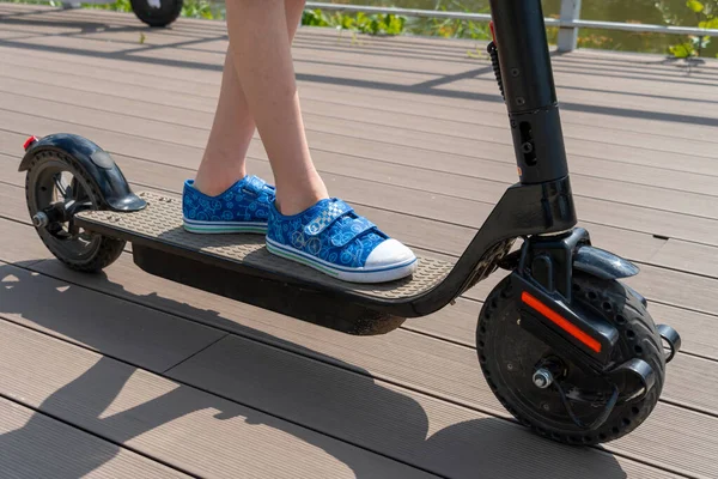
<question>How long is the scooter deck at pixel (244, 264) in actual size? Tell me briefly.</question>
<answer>The real-world length of the scooter deck at pixel (244, 264) comes to approximately 0.45 m.</answer>
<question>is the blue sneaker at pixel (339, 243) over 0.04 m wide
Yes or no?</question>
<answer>yes</answer>
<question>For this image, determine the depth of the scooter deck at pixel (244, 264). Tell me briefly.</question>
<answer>The scooter deck at pixel (244, 264) has a depth from the camera of 1.73 m.</answer>
